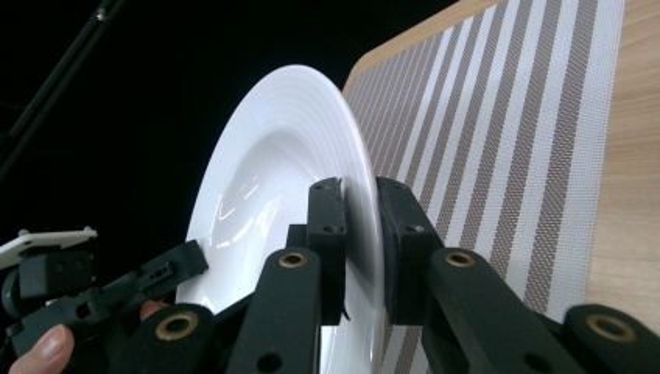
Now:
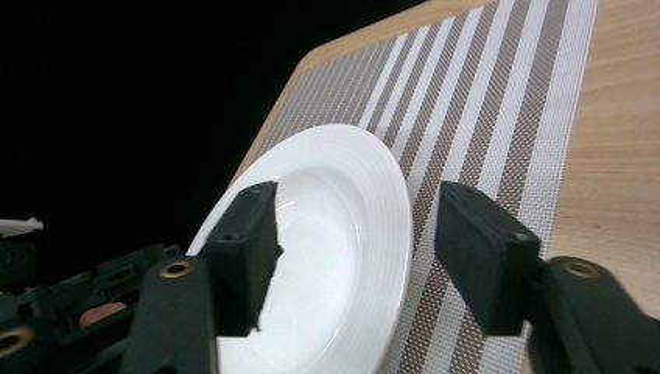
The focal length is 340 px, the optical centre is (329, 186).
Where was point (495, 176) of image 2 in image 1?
[549, 130]
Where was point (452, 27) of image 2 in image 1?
[495, 14]
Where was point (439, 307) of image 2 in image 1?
[512, 238]
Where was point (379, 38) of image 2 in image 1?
[426, 35]
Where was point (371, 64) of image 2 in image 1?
[422, 59]
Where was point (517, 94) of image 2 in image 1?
[562, 61]
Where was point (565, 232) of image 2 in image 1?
[615, 162]
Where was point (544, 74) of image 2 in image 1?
[584, 40]
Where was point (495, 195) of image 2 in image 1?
[551, 145]
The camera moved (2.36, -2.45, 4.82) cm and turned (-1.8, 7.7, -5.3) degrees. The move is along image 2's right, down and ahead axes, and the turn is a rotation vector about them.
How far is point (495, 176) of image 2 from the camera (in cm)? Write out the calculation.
In image 1: (549, 130)
Lens distortion: small
With the camera's turn undone = (549, 130) rotated by (1.8, -7.7, 5.3) degrees = (494, 141)
Shift in y = 141 - 176 = -35 px
Pixels from centre = 141 - 186 = -45 px
Depth = (focal length × move down - pixels from centre × move ahead) / shift = (340 × (-2.45) - (-45) × 4.82) / (-35) = (-833 - (-216.9)) / (-35) = -616.1 / (-35) = 17.6 cm
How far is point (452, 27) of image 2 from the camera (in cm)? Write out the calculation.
In image 1: (495, 14)
Lens distortion: small
With the camera's turn undone = (495, 14) rotated by (1.8, -7.7, 5.3) degrees = (458, 24)
Shift in x = 458 - 452 = 6 px, too small to triangulate
Depth by eye ≈ 26.2 cm
